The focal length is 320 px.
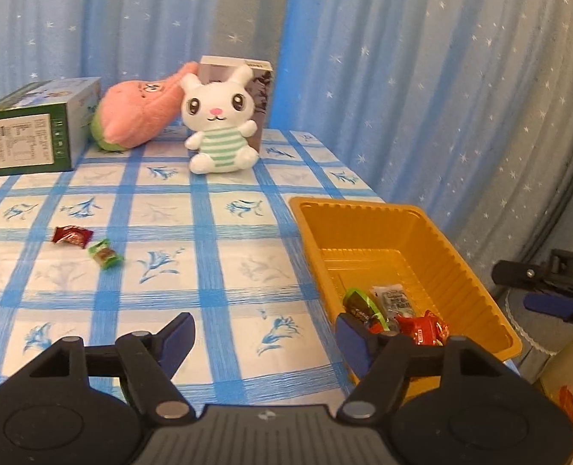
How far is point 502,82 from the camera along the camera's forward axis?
754mm

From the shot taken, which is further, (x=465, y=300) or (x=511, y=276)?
(x=465, y=300)

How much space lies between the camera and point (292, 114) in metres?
0.83

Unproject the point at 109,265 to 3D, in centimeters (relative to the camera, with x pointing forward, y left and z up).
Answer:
(33.2, 20.7, -3.8)

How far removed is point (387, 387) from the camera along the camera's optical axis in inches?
2.69

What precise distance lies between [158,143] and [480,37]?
0.94 m

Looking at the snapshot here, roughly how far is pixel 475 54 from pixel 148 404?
1054 millimetres

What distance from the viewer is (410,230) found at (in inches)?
18.22

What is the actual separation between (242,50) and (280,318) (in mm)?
622

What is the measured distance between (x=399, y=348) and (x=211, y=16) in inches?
31.10

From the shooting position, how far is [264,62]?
569 millimetres

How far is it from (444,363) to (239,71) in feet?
1.81

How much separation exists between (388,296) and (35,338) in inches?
15.40

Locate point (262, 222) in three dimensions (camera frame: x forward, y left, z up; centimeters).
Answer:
(46.1, 3.5, 1.5)

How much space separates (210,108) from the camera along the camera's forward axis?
0.49 metres

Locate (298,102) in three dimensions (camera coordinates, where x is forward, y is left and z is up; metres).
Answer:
(0.818, -0.035, 0.353)

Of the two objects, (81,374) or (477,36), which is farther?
(477,36)

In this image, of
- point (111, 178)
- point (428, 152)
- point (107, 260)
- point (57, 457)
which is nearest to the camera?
point (57, 457)

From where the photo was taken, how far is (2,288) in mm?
256

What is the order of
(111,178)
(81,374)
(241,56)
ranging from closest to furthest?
(81,374) → (111,178) → (241,56)

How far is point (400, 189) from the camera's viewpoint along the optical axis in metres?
0.94

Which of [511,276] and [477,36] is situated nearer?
[511,276]

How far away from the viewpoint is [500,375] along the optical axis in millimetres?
66
